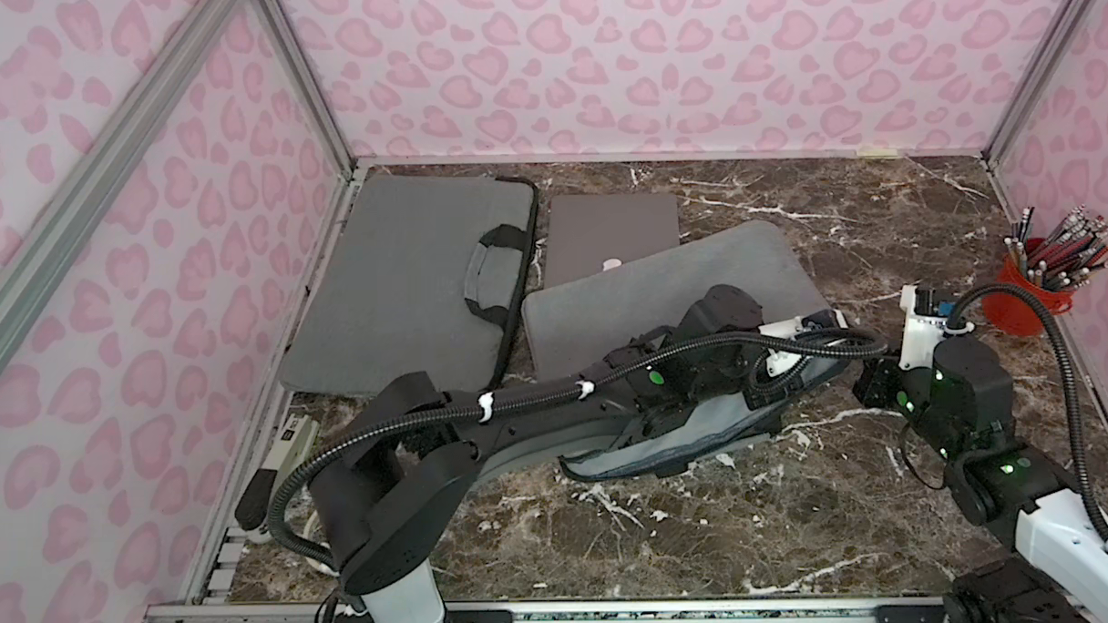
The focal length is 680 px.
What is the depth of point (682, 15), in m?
1.058
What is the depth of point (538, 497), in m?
0.860
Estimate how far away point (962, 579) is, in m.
0.688
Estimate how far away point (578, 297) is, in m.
0.998
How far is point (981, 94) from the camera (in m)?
1.177
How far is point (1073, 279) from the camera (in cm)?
87.9
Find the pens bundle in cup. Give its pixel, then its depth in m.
(1059, 257), 0.922 m
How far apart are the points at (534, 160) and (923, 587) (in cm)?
87.3
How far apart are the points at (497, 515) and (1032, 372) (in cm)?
75.6
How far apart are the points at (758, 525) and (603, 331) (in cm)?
31.7
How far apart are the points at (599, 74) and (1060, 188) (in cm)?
77.8
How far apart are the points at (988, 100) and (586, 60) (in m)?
0.702
